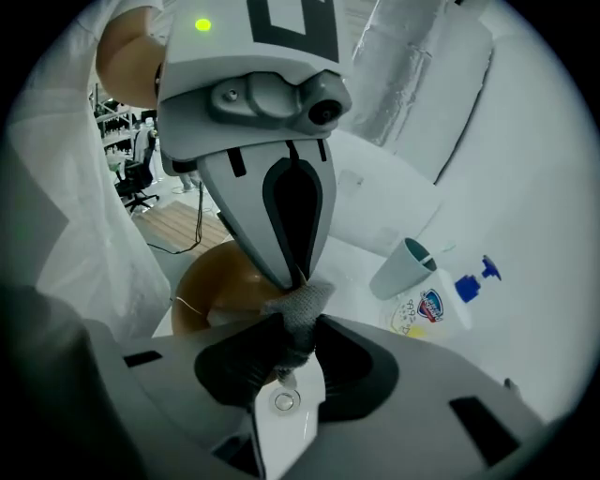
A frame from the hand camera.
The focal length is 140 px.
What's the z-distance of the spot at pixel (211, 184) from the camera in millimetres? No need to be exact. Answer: Around 65 mm.
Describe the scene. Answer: Two grey and black robotic grippers meet around a crumpled grey material above a white surface. A cup and a bottle with a blue pump top stand to the right. An office chair and shelves are visible in the background on the left.
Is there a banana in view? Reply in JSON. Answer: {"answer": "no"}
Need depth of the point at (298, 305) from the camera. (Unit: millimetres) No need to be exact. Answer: Around 83 mm.
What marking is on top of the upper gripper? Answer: A thick black angular outline
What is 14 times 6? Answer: 14 times 6 is 84.
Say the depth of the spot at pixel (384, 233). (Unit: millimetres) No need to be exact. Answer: Around 379 mm.
